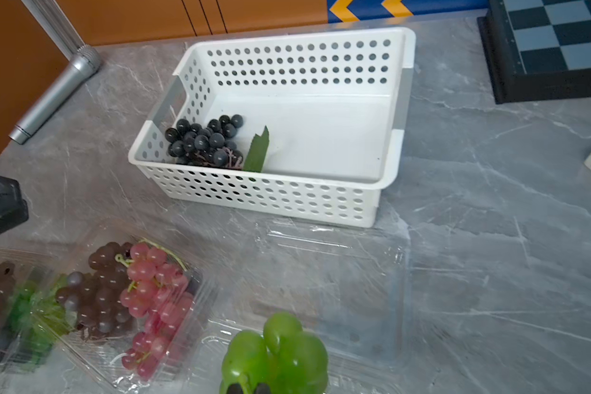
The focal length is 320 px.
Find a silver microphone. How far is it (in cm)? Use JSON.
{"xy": [85, 62], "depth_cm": 64.9}
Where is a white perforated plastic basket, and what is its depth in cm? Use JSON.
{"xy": [323, 86], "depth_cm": 44.9}
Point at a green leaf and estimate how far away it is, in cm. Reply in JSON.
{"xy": [256, 153], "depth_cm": 36.1}
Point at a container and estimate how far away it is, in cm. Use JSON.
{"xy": [358, 290], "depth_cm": 32.0}
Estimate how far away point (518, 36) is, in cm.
37.1
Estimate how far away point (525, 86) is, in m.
0.352
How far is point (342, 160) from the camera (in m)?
0.396
